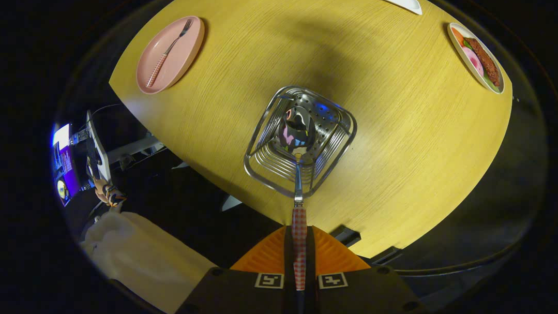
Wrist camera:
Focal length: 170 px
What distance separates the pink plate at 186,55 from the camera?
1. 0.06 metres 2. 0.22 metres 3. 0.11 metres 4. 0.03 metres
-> 2
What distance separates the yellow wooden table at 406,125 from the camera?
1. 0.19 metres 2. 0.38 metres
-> 1
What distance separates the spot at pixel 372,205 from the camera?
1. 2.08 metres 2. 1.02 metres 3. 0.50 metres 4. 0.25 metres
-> 4
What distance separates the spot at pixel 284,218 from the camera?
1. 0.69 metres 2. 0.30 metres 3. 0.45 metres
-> 2
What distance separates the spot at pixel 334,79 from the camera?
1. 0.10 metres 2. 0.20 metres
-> 2
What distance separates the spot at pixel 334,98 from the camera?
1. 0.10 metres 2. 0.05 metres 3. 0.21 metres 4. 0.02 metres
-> 3
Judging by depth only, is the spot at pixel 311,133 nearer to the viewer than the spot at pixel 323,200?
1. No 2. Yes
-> 2
